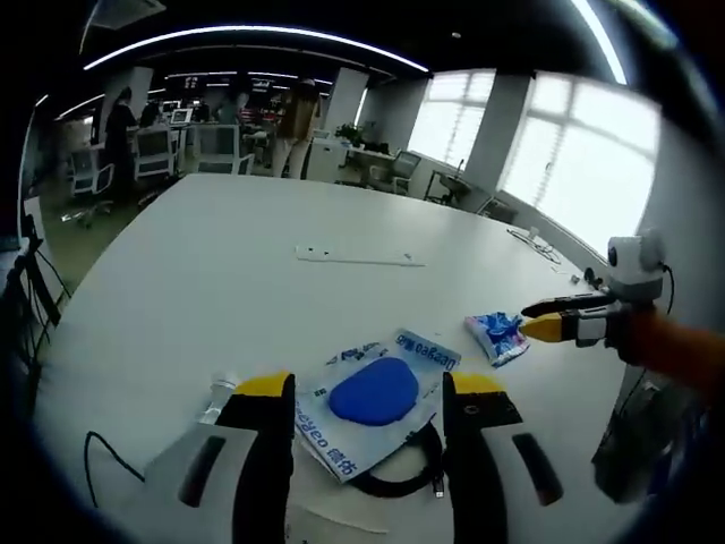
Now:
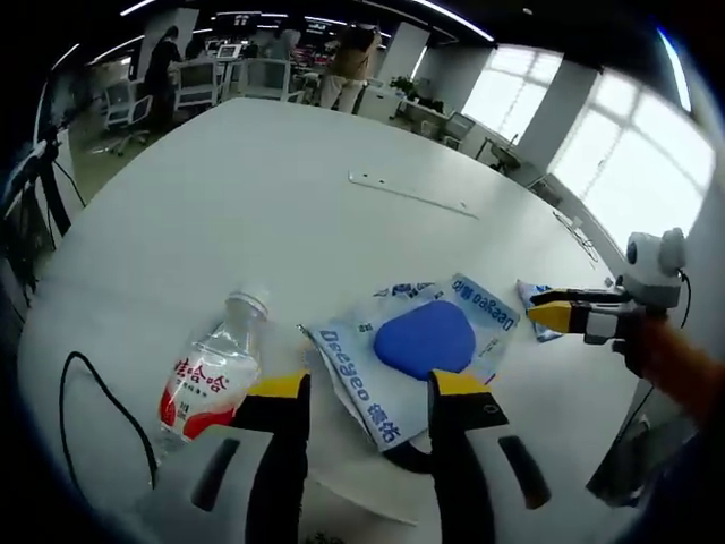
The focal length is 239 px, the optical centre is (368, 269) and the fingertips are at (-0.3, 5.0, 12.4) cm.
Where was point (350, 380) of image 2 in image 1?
[311, 434]
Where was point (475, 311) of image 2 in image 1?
[418, 359]
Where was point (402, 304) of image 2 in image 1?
[351, 366]
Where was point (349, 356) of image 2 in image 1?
[308, 416]
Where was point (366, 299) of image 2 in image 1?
[319, 368]
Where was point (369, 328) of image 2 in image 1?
[323, 391]
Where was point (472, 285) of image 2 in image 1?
[414, 336]
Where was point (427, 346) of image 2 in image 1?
[375, 398]
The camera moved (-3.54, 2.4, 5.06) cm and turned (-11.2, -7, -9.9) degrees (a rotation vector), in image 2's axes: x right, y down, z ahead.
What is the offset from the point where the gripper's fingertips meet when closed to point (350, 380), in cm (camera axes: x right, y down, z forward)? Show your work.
Match in image 1: (311, 434)
Lens distortion: too large to triangulate
Estimated depth ≈ 14.2 cm
Right of the camera ≈ -1.2 cm
Down from the camera ≈ 7.2 cm
From the fingertips = (right, down, depth) - fingertips = (-1.2, 7.2, 14.2) - (-0.3, 5.0, 12.4) = (-0.9, 2.2, 1.8) cm
Between the fingers? no
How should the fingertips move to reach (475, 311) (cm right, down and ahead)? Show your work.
Match in image 1: (418, 359)
Lens distortion: too large to triangulate
Estimated depth ≈ 25.0 cm
Right of the camera ≈ 12.1 cm
Down from the camera ≈ 4.7 cm
From the fingertips = (right, down, depth) - fingertips = (12.1, 4.7, 25.0) - (-0.3, 5.0, 12.4) = (12.4, -0.3, 12.6) cm
Between the fingers? no
